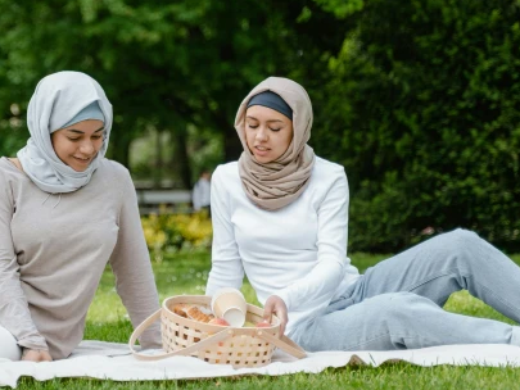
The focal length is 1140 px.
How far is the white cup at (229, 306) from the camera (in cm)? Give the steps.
Edge pixels: (230, 289), (230, 326)
Real span ≈ 16.8 cm
Apparent span = 326 - 289 = 37 px
Depth = focal length × real span / apparent span = 1140 × 16.8 / 37 = 517.6 cm
